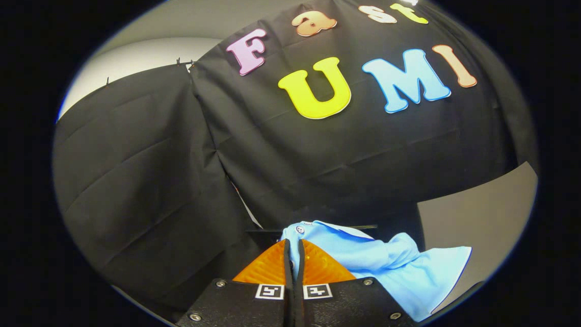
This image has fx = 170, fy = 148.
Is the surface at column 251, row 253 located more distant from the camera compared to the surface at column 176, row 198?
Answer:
yes
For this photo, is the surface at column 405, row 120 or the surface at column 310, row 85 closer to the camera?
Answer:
the surface at column 405, row 120
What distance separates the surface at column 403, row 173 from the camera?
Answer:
about 70.0 centimeters
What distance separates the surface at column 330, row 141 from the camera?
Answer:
about 79.4 centimeters
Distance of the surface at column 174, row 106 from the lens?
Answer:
about 77.6 centimeters
